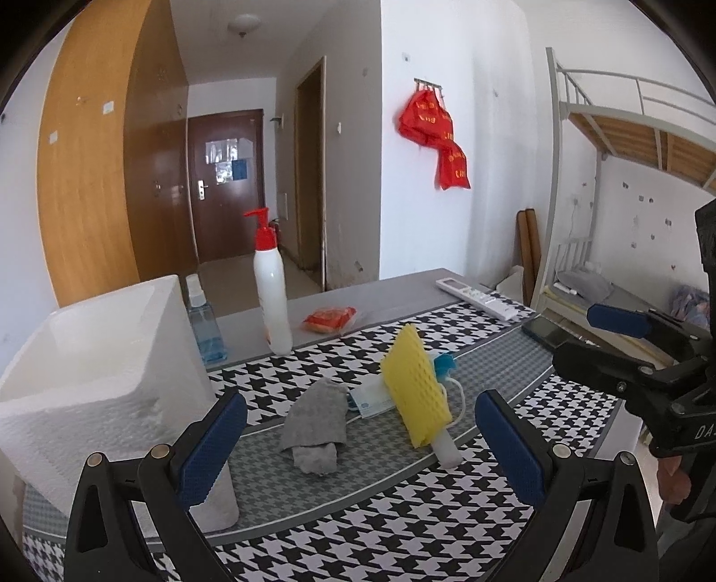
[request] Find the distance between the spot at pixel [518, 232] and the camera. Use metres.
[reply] 2.034 m from the camera.
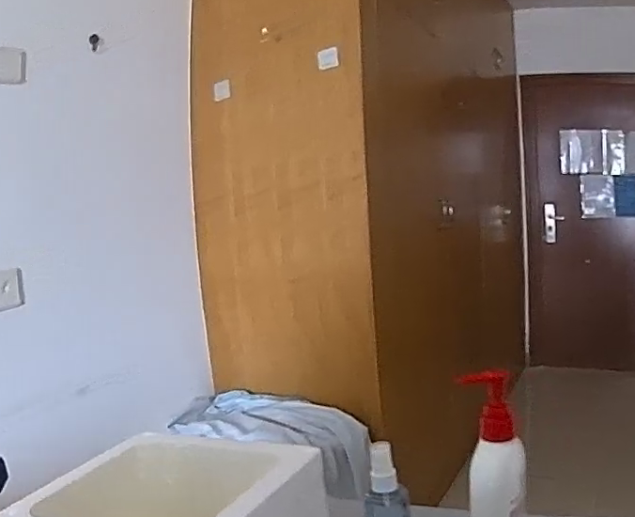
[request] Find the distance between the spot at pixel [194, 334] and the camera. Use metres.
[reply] 1.784 m from the camera.
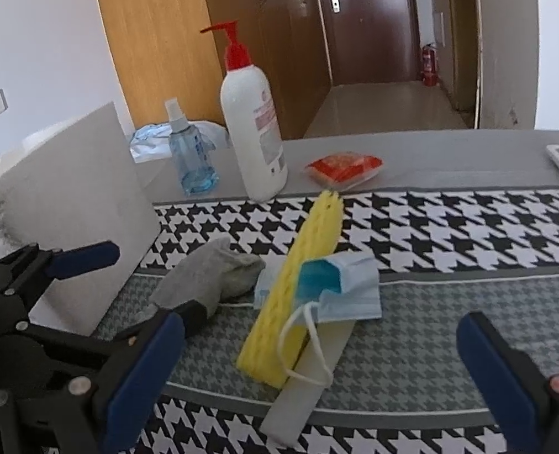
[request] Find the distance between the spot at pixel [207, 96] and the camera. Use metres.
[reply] 1.439 m from the camera.
